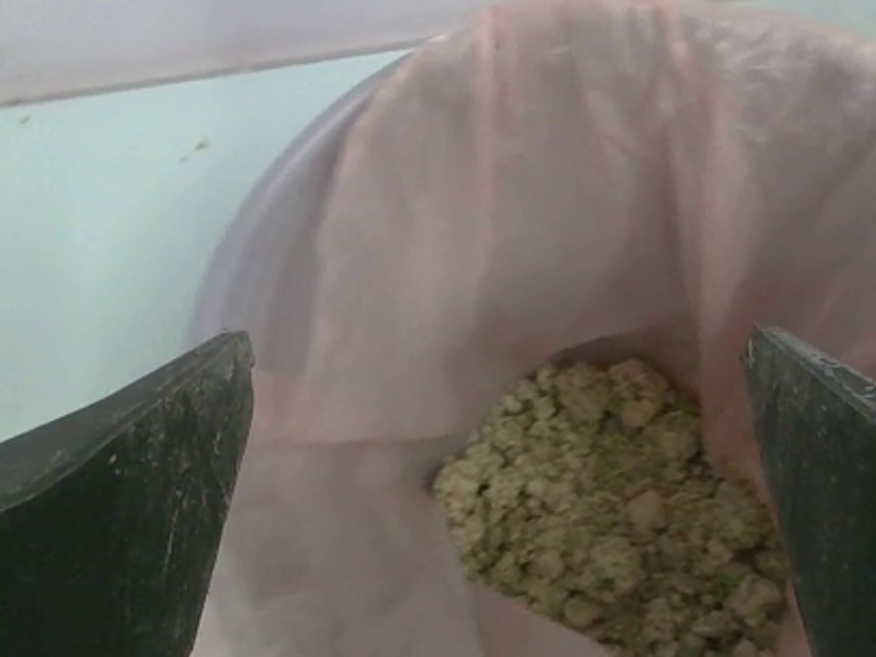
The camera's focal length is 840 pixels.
How far do I need to slide sideways to line up with the litter clumps at (619,527)? Report lengths in millimetres. Right: 49 mm
What forward distance along the gripper's axis separates the fingertips from the litter clumps at (619,527)? Report lengths in millimetres. 55 mm
